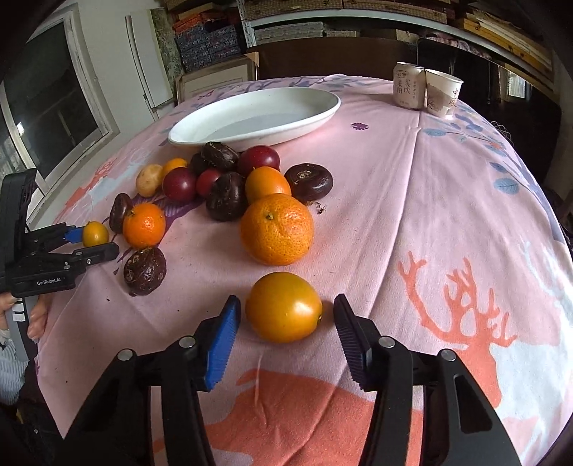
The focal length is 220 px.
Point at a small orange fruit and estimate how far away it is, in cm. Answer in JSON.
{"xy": [277, 225], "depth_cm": 12.3}
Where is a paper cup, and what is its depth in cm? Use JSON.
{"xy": [442, 88], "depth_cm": 22.7}
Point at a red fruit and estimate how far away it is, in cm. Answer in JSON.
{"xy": [257, 156], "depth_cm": 17.6}
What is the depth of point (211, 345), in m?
0.076
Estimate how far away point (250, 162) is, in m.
0.177
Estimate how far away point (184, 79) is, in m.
1.066
